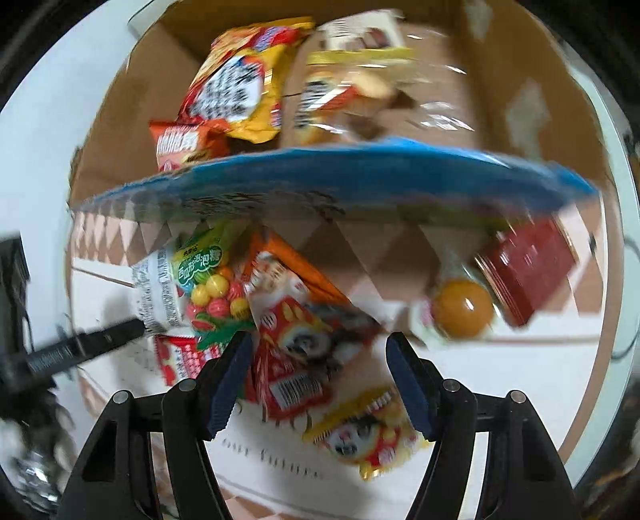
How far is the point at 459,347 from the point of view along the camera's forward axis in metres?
0.15

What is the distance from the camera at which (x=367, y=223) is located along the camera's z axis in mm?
172

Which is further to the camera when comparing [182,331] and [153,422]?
[182,331]

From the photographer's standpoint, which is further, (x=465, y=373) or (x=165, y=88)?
(x=165, y=88)

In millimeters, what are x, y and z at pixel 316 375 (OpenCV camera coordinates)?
(-4, 78, 172)

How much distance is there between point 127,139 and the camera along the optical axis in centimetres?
17.9

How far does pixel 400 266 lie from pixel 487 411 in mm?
118

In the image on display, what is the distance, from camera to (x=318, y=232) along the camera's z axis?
18.2cm

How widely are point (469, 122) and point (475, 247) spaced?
98 mm

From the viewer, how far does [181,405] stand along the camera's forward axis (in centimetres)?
5.8

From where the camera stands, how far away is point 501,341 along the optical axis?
14.2 cm

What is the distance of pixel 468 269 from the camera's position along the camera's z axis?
14.8 centimetres

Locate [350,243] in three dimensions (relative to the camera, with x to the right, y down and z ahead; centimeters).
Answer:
(2.1, -1.9, 17.6)

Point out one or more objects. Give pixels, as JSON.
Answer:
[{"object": "red panda packet", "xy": [304, 347]}, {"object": "orange jelly cup", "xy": [462, 308]}, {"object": "yellow panda packet", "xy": [368, 435]}, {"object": "dark red packet", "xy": [528, 268]}]

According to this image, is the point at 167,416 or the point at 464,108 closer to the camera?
the point at 167,416

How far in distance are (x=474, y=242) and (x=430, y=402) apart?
126mm

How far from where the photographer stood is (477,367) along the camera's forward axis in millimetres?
145

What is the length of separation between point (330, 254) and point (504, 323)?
14.2 cm
